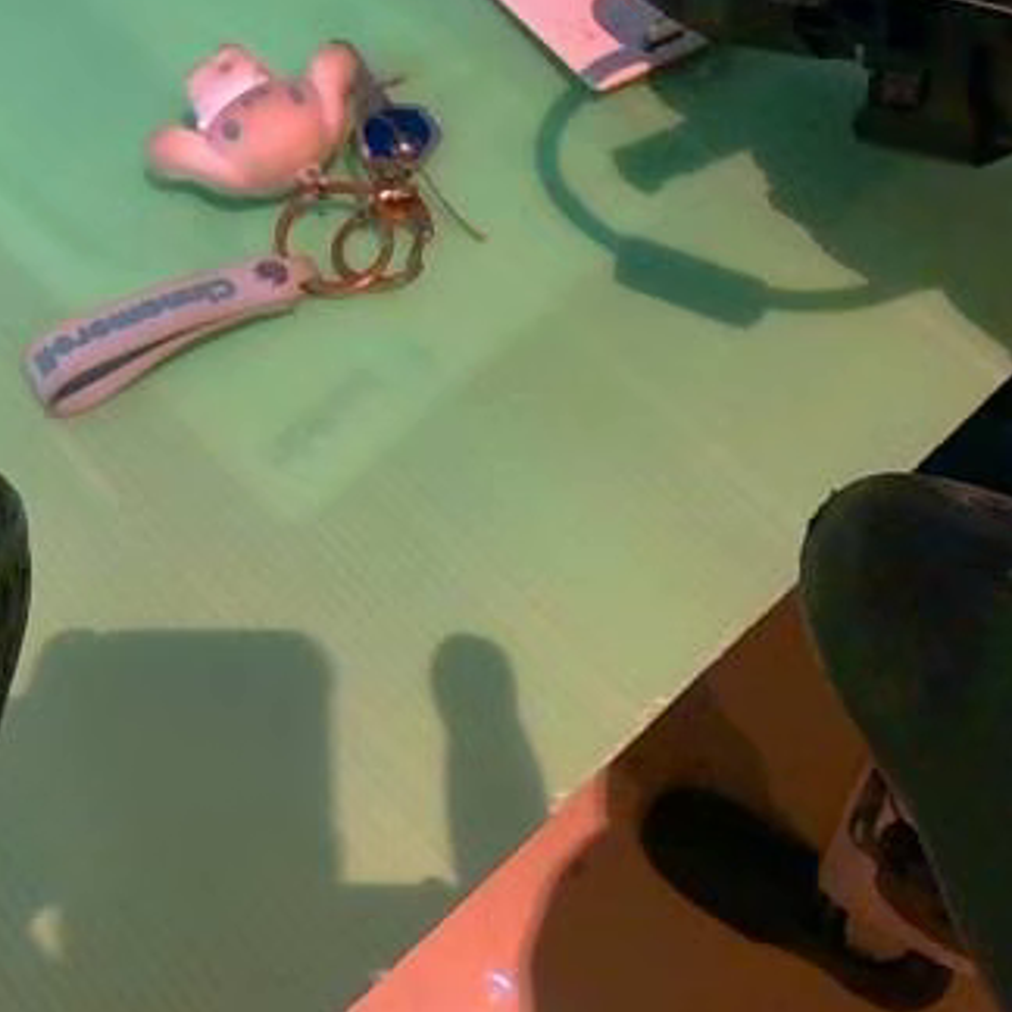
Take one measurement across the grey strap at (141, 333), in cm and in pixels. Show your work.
True size ~ 6.8 cm
Edge pixels: (31, 389), (296, 256)
Apparent size = sqrt((296 - 31)**2 + (389 - 256)**2) = 297 px
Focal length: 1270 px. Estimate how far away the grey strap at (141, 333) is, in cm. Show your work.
Distance from the camera = focal length * true size / apparent size = 1270 * 6.8 / 297 = 29.1 cm
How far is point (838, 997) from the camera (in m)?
0.742
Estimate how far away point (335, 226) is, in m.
0.307
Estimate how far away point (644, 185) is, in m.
0.316
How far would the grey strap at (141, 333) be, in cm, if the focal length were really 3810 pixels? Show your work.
Distance from the camera = focal length * true size / apparent size = 3810 * 6.8 / 297 = 87.2 cm
